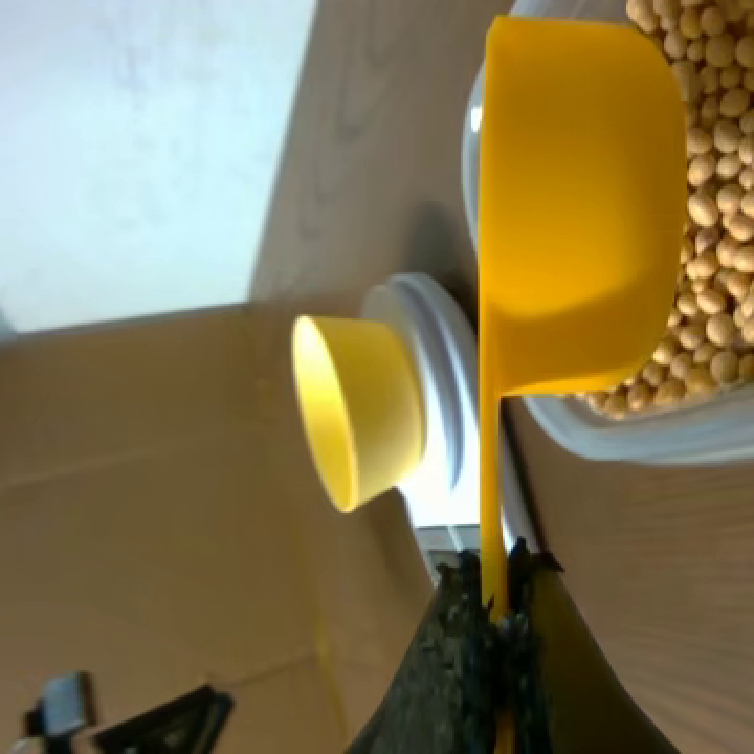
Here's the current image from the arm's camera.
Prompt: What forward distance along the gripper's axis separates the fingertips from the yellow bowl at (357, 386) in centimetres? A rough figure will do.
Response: Approximately 25 centimetres

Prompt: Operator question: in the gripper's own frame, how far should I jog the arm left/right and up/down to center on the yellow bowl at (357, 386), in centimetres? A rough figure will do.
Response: Left by 7 centimetres, down by 8 centimetres

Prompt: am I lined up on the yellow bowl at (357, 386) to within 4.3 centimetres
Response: No

